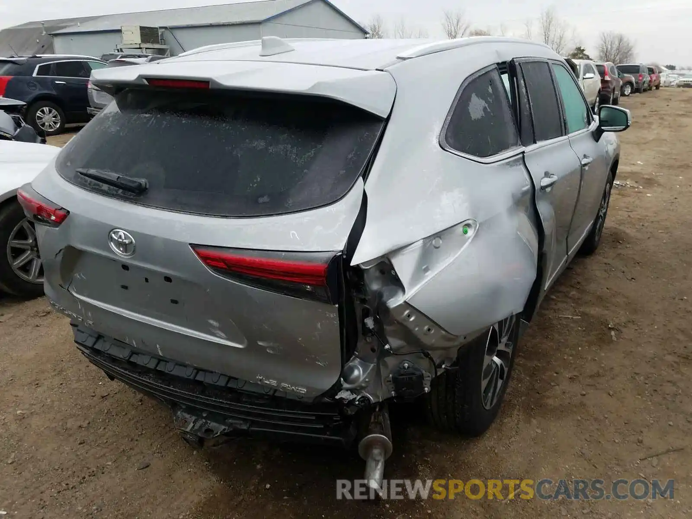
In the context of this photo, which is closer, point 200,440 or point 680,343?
point 200,440

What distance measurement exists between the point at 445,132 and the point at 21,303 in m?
3.69

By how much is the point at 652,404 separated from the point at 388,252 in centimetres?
215

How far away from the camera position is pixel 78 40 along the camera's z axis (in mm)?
35781

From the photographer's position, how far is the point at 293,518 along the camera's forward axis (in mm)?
2268

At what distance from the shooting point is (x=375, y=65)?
209 cm

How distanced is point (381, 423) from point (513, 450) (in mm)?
949

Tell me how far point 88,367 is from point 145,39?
90.5 ft

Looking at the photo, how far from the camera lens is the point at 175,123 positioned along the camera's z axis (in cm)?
209

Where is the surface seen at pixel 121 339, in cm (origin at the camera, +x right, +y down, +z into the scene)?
(-90, 32, 219)

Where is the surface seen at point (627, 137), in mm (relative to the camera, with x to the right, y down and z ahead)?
(6770, -2925, 13125)

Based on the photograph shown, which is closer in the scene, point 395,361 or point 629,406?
point 395,361

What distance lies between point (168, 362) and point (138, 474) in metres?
0.76

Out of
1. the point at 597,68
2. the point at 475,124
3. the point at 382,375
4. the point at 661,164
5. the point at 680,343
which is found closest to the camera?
the point at 382,375

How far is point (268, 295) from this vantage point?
1.75 meters

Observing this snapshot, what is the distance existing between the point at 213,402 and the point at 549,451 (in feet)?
5.35

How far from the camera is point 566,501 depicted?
7.69 ft

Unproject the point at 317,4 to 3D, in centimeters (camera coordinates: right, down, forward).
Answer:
(-179, -1584, 3400)

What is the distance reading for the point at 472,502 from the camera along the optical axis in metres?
2.34

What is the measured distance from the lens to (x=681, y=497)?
2354 mm

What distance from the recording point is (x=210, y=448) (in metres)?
2.68

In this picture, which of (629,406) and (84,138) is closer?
(84,138)

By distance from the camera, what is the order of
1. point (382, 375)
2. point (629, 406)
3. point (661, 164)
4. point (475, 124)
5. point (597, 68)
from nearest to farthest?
point (382, 375) → point (475, 124) → point (629, 406) → point (661, 164) → point (597, 68)
